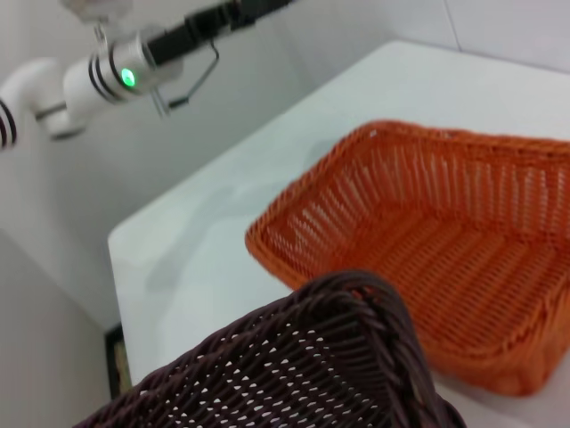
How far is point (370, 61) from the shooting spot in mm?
923

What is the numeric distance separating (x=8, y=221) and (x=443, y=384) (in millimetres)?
1286

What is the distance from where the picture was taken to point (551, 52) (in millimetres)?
632

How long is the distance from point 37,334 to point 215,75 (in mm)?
806

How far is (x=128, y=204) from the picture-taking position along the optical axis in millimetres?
1462

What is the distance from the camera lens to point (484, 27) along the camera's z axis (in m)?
0.708

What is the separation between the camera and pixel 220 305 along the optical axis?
1.975 feet

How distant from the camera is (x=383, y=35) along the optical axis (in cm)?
94.7

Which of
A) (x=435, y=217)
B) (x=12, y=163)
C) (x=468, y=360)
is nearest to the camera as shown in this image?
(x=468, y=360)

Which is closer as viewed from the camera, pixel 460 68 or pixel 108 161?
pixel 460 68

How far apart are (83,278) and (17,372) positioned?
33.9 cm

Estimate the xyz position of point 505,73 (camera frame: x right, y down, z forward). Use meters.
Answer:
(0.273, -0.180, 0.693)

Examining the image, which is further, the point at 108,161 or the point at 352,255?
the point at 108,161

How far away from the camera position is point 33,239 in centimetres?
142.8

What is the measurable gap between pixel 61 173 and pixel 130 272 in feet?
2.361

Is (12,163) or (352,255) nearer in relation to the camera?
(352,255)

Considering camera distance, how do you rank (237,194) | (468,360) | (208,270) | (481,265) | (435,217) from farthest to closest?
1. (237,194)
2. (208,270)
3. (435,217)
4. (481,265)
5. (468,360)

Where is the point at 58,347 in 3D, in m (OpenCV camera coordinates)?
(-0.630, 0.357, 1.474)

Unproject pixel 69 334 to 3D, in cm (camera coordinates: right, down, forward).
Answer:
(-63.0, 34.0, 155.0)

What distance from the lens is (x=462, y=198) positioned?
49.5 cm

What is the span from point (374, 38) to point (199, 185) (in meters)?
0.420

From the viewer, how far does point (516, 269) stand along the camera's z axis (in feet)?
1.419

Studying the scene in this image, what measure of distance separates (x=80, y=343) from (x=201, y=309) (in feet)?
3.756
